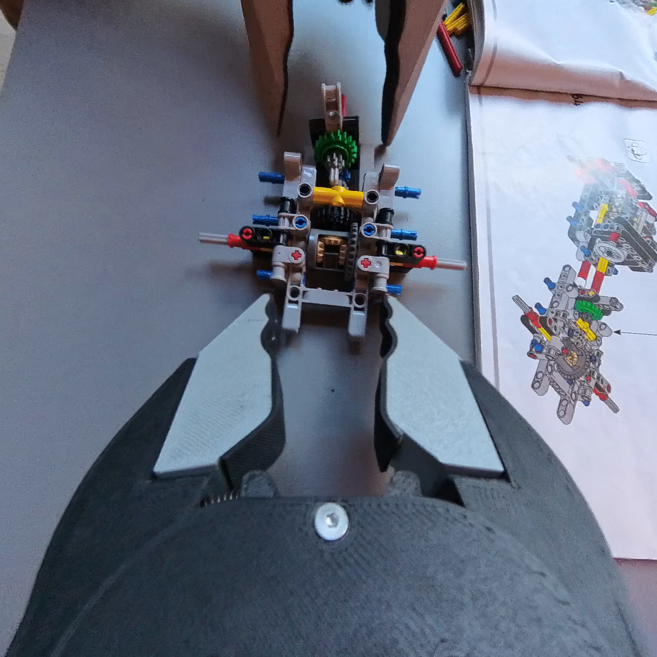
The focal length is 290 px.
Input: Estimate the distance between the camera and the point at (x=493, y=135).
Output: 17.2 cm.
Input: Could you estimate how far the point at (x=452, y=299) is from the camera?
Output: 15.6 cm.
Input: Kindly provide the distance between the point at (x=651, y=481) and the point at (x=493, y=135).
Output: 20.2 cm.
Input: Work out how far the point at (x=651, y=481) is from the camera's viewpoint.
Output: 13.7 cm.
Input: Give me the depth of the point at (x=573, y=144).
Output: 17.2 cm.
Input: Looking at this photo, what's the depth of the point at (x=466, y=405)?
Output: 7.7 cm.
Input: Range to the point at (x=389, y=432)?
Output: 7.1 cm.
Input: does the point at (x=438, y=398) exceed 5.8 cm in distance from the camera
(Y/N)
Output: Y.
